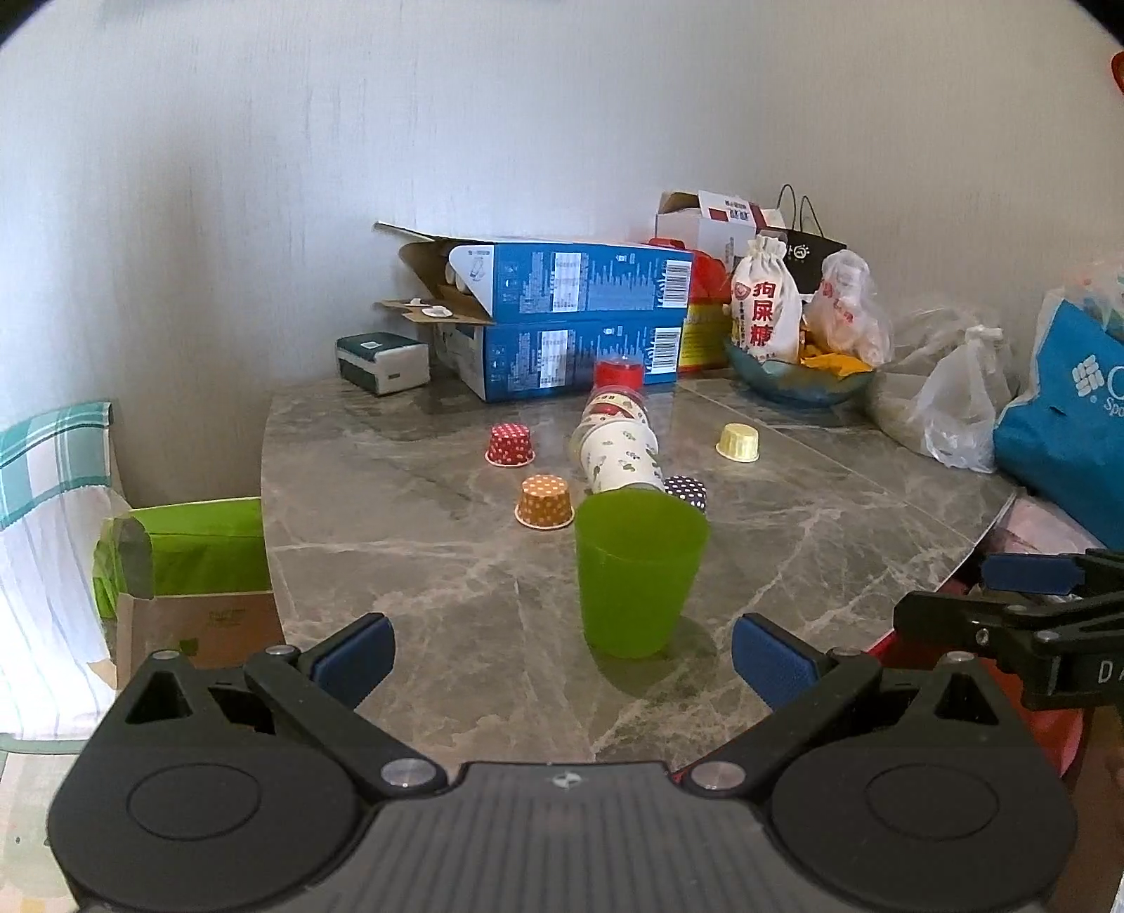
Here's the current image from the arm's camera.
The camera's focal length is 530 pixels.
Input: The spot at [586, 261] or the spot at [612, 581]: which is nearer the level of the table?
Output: It's the spot at [612, 581].
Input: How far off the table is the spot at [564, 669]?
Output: Its height is 0.000 m.
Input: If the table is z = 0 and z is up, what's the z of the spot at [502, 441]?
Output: It's 0.024 m up.
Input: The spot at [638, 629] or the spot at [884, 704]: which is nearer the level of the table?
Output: It's the spot at [638, 629].
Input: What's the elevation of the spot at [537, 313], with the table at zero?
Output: Its height is 0.114 m.
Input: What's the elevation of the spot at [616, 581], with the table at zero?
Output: It's 0.064 m up.
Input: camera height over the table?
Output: The camera is at 0.233 m.
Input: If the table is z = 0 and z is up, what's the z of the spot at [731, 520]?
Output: Its height is 0.000 m.
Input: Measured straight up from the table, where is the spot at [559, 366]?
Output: It's 0.040 m up.
